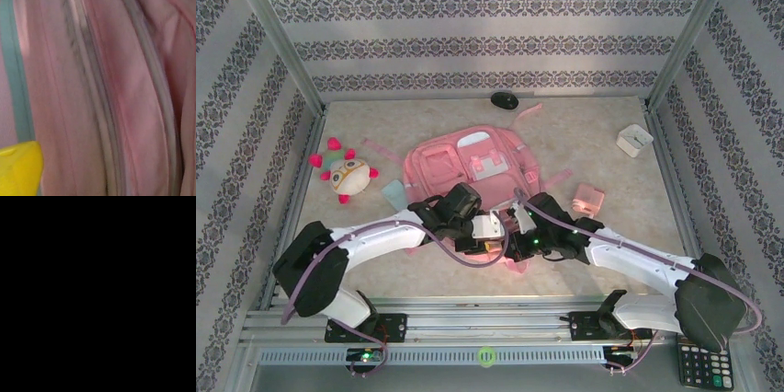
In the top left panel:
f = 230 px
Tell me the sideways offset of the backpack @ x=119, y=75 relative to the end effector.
0.5 centimetres left
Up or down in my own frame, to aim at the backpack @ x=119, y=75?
up
